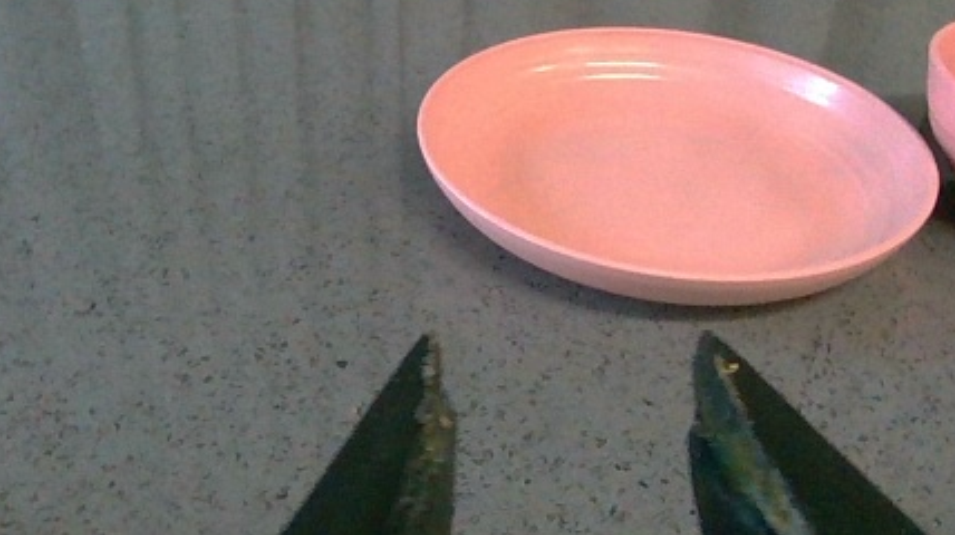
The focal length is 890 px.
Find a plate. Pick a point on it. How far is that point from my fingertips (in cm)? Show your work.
Where the fingertips would meet: at (548, 345), depth: about 10.2 cm
Plate: at (657, 166), depth: about 37.4 cm
Forward = object depth - fingertip depth = 37.4 - 10.2 = 27.2 cm
Right of the fingertips: about 6.9 cm
Down from the fingertips: about -1.8 cm
Distance = sqrt(forward^2 + right^2 + down^2) = sqrt(27.2^2 + 6.9^2 + (-1.8)^2) = 28.1 cm
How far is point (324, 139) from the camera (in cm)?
40.6
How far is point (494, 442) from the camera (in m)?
0.25
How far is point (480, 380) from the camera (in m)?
0.27
